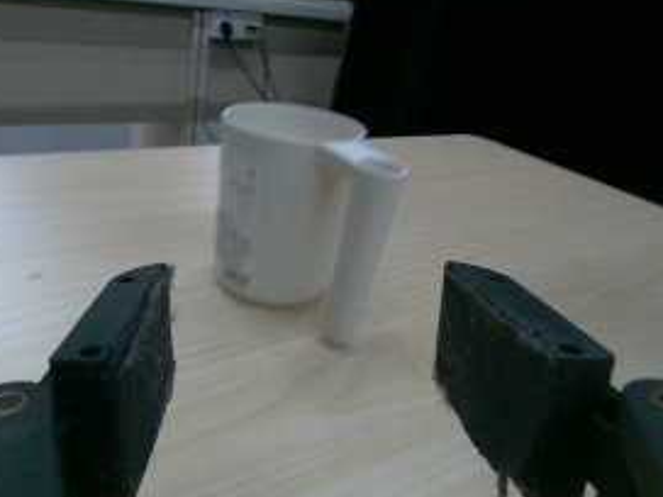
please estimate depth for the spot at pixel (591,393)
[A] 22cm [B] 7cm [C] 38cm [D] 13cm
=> B
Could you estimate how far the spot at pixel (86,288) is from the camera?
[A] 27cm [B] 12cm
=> A
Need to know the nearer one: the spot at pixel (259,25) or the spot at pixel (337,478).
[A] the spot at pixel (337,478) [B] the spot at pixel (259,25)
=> A
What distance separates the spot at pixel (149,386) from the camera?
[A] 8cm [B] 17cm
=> A
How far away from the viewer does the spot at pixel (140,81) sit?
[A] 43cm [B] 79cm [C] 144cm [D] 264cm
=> C
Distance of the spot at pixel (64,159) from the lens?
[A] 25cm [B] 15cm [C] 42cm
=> C
